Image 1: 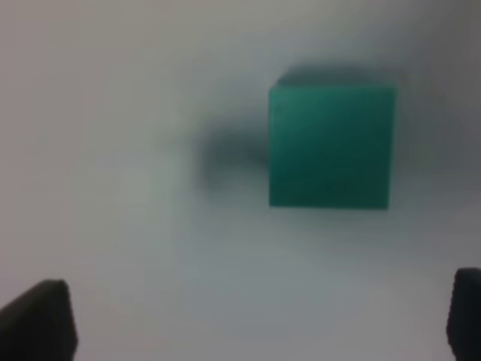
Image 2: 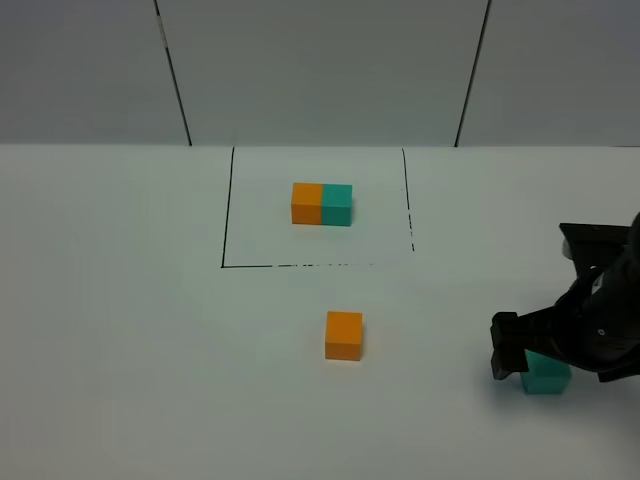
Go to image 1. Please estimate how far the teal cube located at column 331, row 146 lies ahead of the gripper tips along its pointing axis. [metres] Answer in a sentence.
Moving straight along its axis, the tool tip reaches the level of the teal cube located at column 331, row 146 after 0.046 metres.
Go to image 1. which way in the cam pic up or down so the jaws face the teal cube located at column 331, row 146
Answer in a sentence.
To line up on the teal cube located at column 331, row 146, the camera view shows the gripper should go up.
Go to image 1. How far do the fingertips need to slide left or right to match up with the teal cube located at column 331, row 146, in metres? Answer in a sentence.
The horizontal offset in the image from the tool tip to the teal cube located at column 331, row 146 is 0.026 metres to the right.
